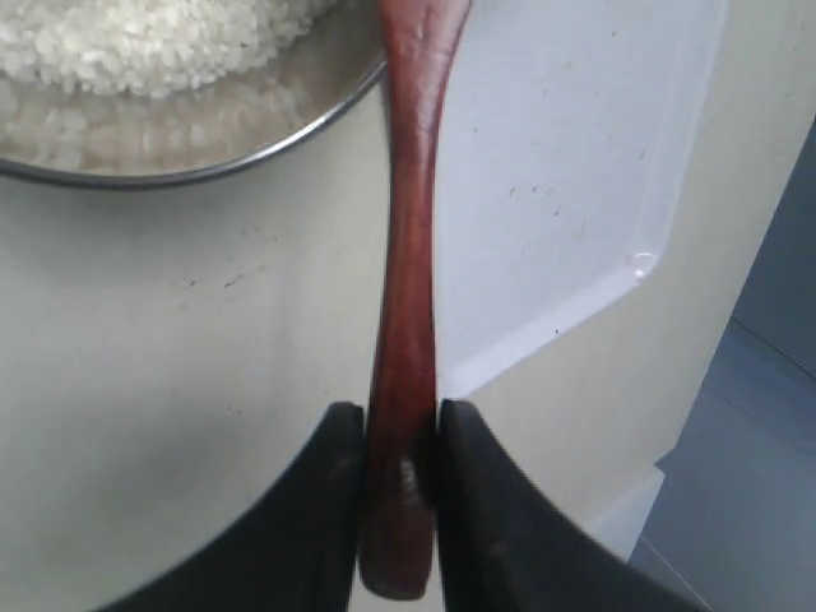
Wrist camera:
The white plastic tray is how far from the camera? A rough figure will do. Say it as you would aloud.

Thirty centimetres

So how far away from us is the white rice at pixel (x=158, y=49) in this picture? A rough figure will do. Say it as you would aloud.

Fourteen centimetres

